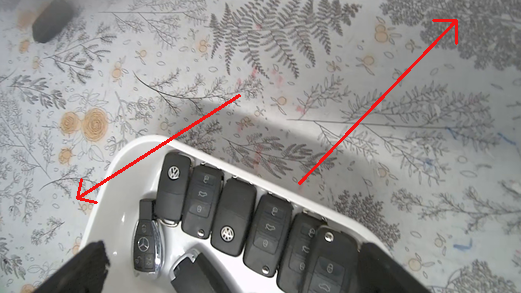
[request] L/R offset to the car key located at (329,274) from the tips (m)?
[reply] 0.076 metres right
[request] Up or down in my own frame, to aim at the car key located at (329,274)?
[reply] down
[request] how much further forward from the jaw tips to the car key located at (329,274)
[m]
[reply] 0.066 metres
